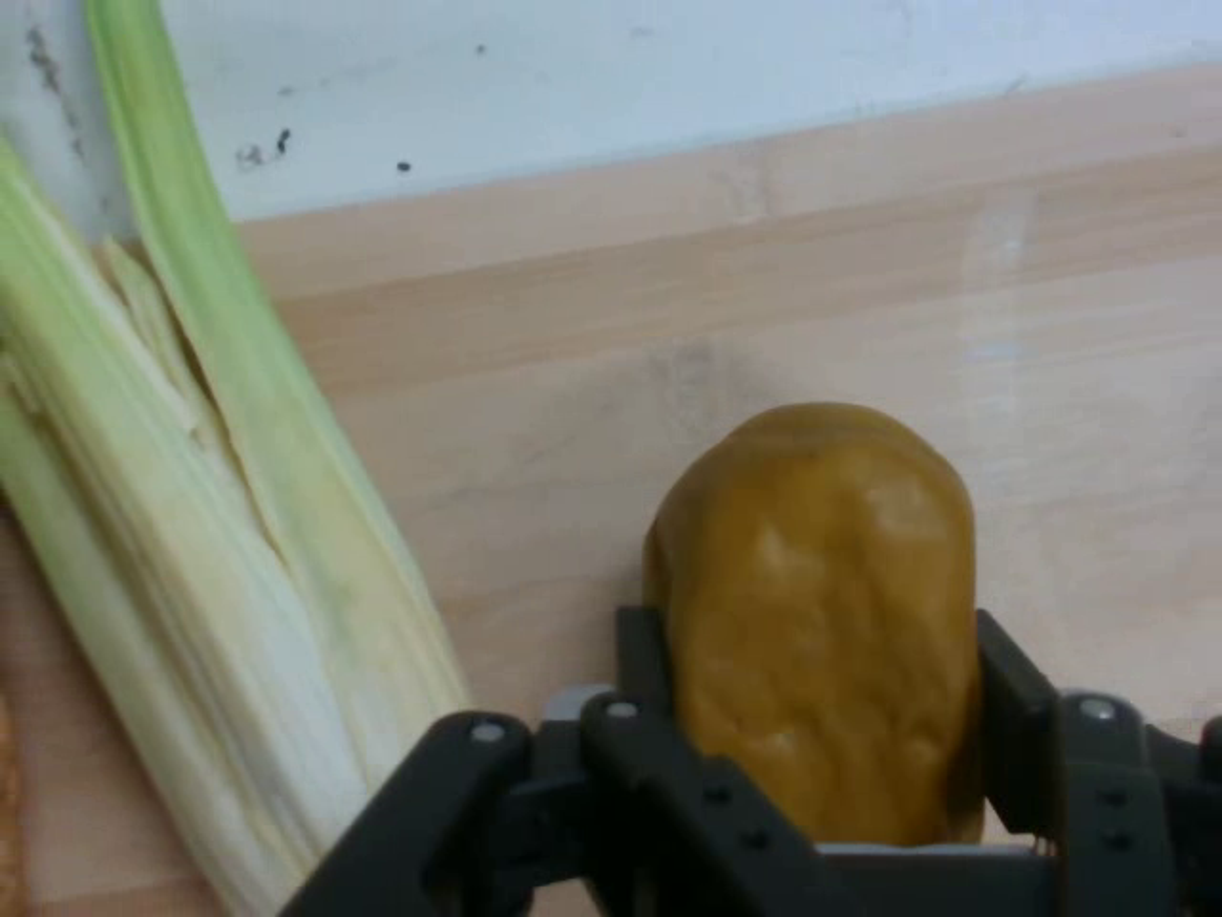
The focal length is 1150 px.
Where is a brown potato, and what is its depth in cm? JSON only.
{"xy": [821, 595], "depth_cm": 15.1}
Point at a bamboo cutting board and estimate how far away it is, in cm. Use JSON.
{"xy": [573, 325], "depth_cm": 25.5}
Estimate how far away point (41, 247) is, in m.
0.23
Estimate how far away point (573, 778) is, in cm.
13.0
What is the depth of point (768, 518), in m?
0.15
